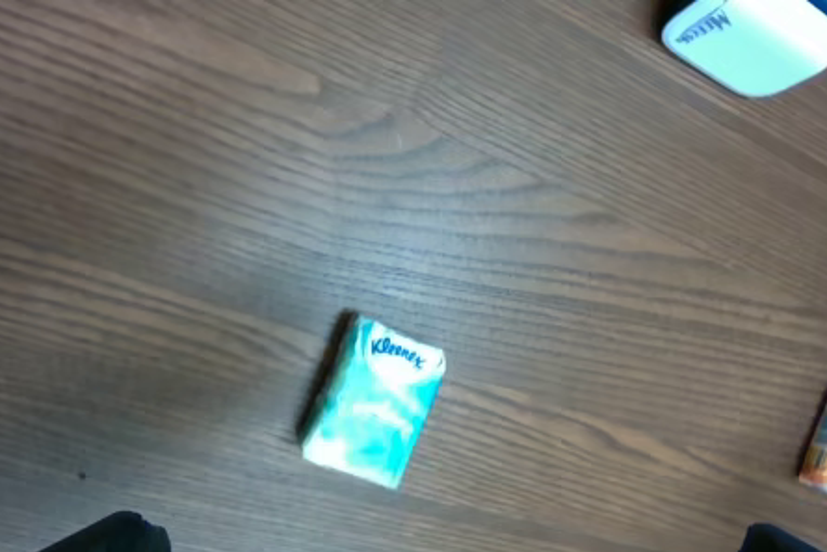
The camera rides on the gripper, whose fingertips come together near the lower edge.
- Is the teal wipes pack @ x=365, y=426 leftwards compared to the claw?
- yes
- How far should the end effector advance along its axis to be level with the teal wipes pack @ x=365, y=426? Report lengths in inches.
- 6.9 in
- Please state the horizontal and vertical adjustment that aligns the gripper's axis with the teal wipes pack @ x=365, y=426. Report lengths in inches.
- left: 1.5 in and down: 3.9 in
